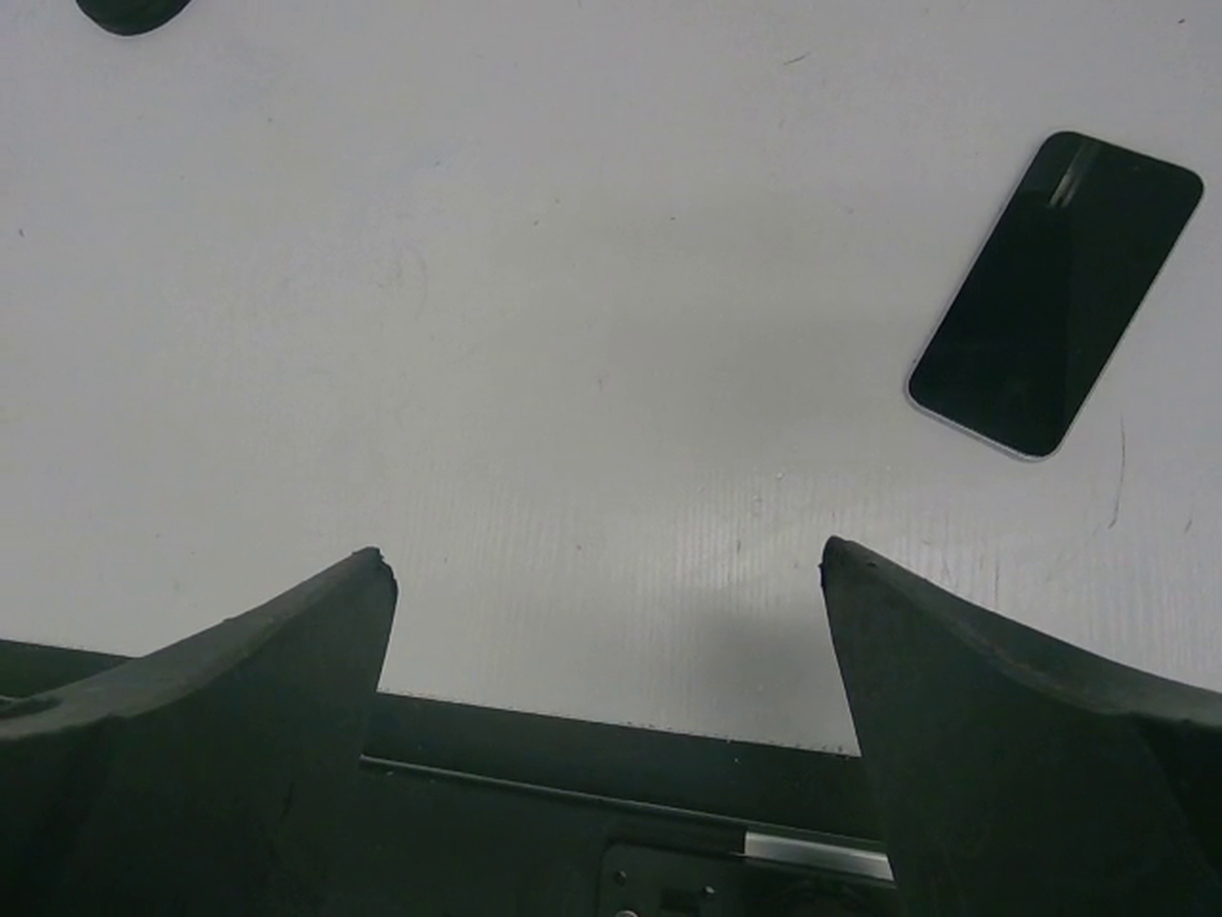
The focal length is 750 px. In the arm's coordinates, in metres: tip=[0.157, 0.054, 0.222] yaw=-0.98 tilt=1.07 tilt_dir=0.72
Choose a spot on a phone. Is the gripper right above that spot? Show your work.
Phone: pixel (1096, 214)
Going straight down, the gripper lands at: (721, 579)
Gap right in the image ≈ 0.175 m
Gap up in the image ≈ 0.161 m
Image right, in the arm's axes = (cos(yaw), sin(yaw)) = (cos(-0.98), sin(-0.98)) = (0.557, -0.830)
Image up, in the arm's axes = (-sin(yaw), cos(yaw)) = (0.830, 0.557)
Move = gap right × image right + gap up × image up = 0.175 × (0.557, -0.830) + 0.161 × (0.830, 0.557) = (0.231, -0.056) m
Goal = tip + move = (0.157, 0.054) + (0.231, -0.056) = (0.388, -0.002) m
Length of the move = √(0.231² + (-0.056)²) = 0.238 m
Lined up (within 0.02 m)? 0.238 ≥ 0.02, so no
